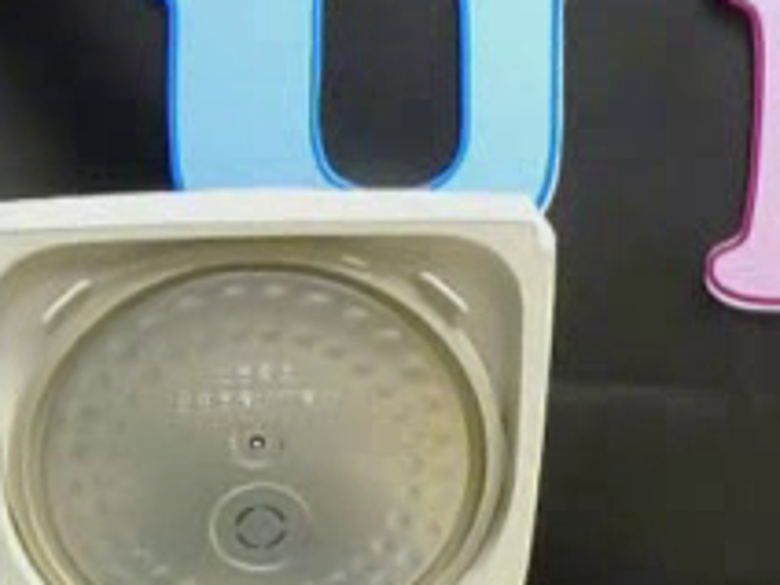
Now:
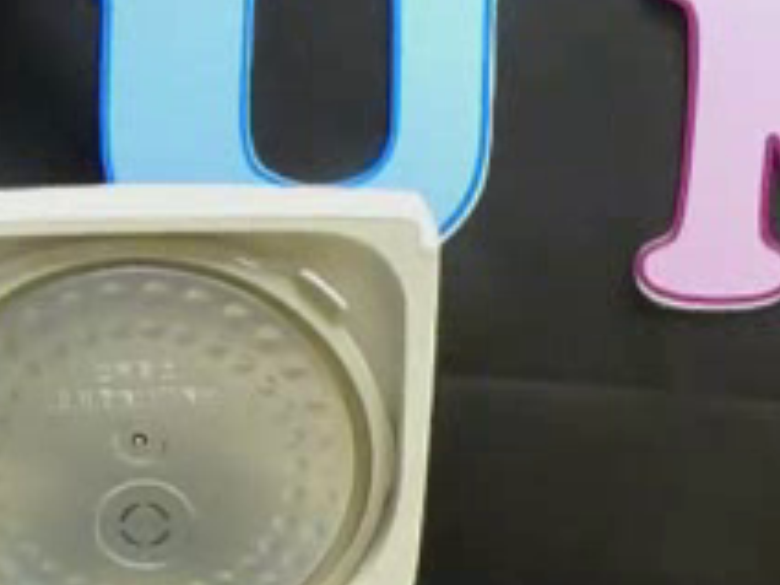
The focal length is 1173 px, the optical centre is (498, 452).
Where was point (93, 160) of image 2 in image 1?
[164, 167]
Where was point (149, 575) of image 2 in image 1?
[262, 578]
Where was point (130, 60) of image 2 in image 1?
[197, 68]
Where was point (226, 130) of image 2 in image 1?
[296, 137]
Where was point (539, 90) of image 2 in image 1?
[606, 95]
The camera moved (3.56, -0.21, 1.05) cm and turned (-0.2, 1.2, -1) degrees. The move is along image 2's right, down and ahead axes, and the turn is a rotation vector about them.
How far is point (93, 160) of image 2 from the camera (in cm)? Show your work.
In image 1: (164, 167)
Lens distortion: too large to triangulate
Depth ≈ 76.2 cm
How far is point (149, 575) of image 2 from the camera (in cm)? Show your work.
In image 1: (262, 578)
Lens distortion: too large to triangulate
Depth ≈ 48.2 cm
